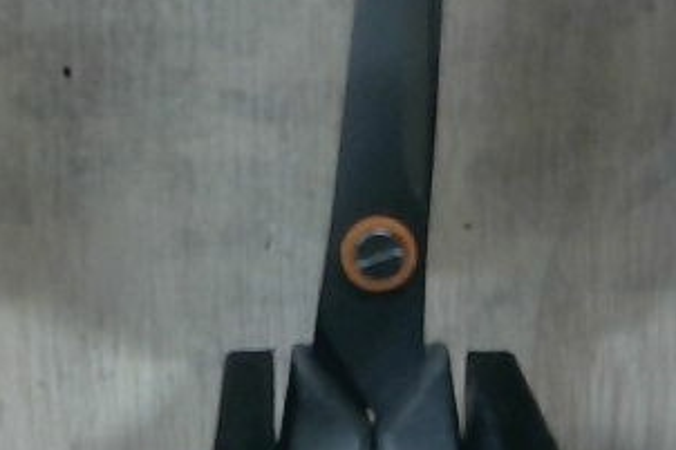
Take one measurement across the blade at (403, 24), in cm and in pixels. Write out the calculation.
Physical span ≈ 1.1 cm
Edges: (353, 22), (438, 27)
Span in pixels = √((438 - 353)² + (27 - 22)²) = 85 px
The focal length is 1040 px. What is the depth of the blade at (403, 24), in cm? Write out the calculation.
Distance from the camera = focal length · physical span / span in pixels = 1040 · 1.1 / 85 = 13.5 cm
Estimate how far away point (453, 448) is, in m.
0.140
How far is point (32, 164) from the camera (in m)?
0.167
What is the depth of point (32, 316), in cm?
16.9
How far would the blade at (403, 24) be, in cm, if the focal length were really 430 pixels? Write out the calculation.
Distance from the camera = focal length · physical span / span in pixels = 430 · 1.1 / 85 = 5.6 cm
